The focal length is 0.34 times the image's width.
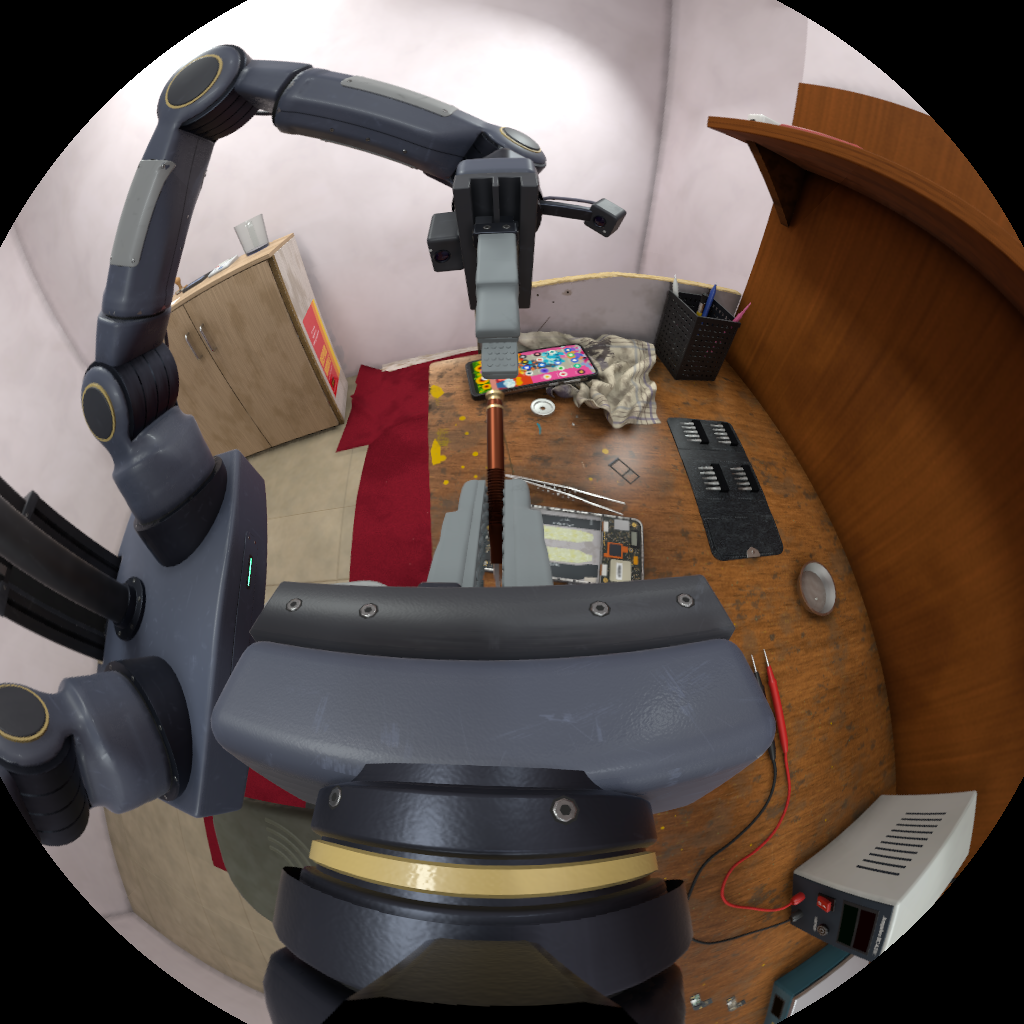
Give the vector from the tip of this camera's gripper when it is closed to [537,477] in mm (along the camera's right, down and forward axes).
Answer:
(34, -29, 194)

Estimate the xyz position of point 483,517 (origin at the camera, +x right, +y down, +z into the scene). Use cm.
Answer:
(-1.1, 0.2, 13.3)

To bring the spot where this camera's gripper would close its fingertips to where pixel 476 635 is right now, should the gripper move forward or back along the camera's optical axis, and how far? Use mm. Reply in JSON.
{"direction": "back", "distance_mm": 98}

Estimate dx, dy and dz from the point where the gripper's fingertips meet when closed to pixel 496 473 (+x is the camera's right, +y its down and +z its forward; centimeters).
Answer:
(0.0, -1.2, 0.0)

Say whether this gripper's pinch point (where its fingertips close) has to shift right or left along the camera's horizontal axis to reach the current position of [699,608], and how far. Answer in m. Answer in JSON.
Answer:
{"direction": "right", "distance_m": 0.049}

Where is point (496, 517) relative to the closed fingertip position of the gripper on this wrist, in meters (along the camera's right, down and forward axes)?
(0.000, 0.009, -0.003)

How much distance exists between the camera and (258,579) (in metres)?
0.335

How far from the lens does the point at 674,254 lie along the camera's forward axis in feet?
3.705

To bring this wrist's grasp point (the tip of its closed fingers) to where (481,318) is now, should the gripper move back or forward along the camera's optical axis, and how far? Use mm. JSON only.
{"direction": "back", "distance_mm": 19}

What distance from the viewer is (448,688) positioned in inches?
2.11

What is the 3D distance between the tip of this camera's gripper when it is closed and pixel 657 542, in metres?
0.217

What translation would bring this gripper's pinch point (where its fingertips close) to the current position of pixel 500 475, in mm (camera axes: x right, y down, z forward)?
(2, -11, 1)

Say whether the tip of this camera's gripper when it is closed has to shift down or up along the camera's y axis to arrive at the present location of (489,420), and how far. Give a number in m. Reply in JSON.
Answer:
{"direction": "up", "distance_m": 0.039}

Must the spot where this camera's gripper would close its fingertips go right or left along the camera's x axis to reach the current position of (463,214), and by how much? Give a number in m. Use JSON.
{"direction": "left", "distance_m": 0.020}

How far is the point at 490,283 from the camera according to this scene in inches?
5.74

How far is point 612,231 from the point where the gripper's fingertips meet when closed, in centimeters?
23.5

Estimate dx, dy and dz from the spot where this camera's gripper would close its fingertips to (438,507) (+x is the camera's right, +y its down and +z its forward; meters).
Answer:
(-0.065, 0.002, 0.176)

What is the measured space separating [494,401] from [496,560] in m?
0.079
